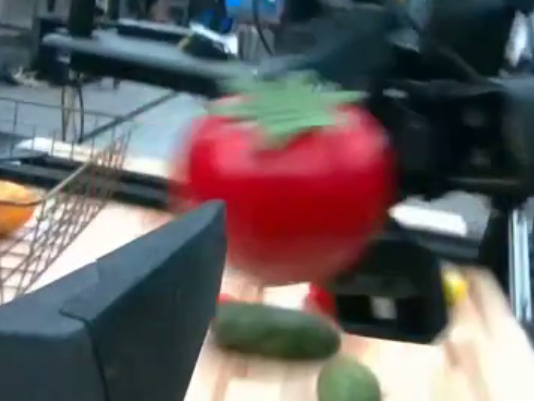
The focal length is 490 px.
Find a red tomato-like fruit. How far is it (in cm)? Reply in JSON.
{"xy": [307, 192], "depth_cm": 15.8}
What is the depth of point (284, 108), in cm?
16.8
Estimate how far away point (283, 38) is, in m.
0.237
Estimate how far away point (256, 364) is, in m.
0.437
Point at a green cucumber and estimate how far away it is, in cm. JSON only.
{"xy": [256, 328], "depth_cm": 44.7}
